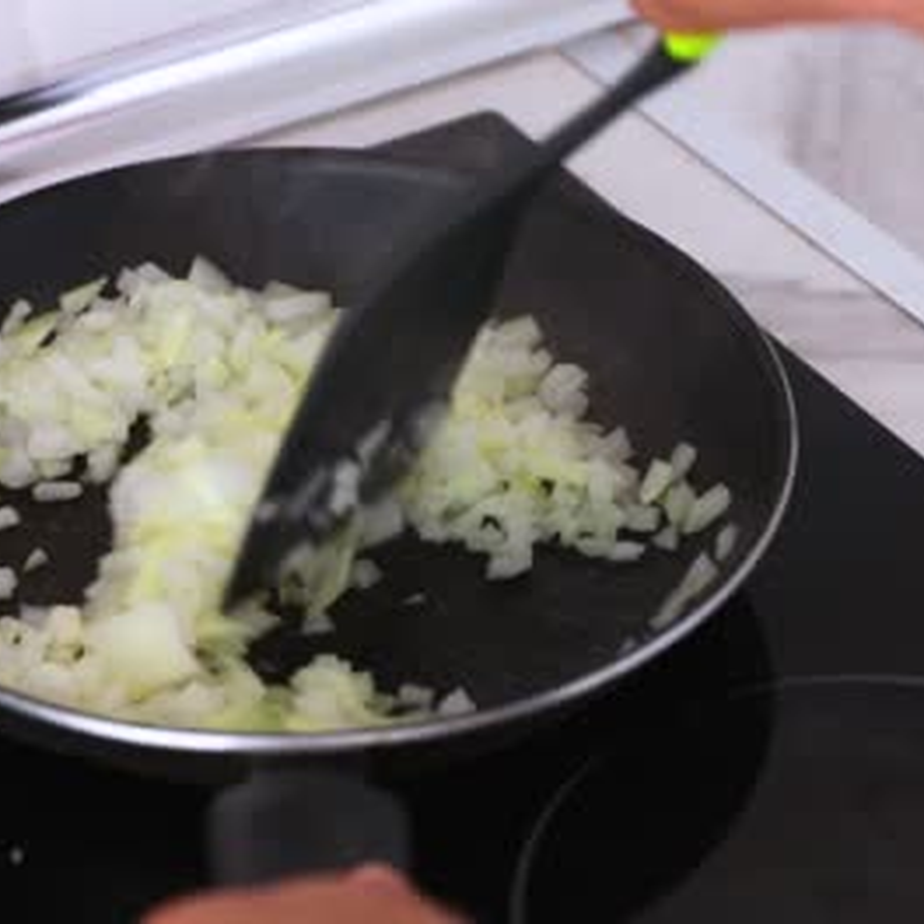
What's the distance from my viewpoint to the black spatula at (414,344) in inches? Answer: Around 31 in.
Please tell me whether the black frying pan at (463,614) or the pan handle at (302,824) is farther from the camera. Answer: The black frying pan.
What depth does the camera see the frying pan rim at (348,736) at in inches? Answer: Around 29 in.
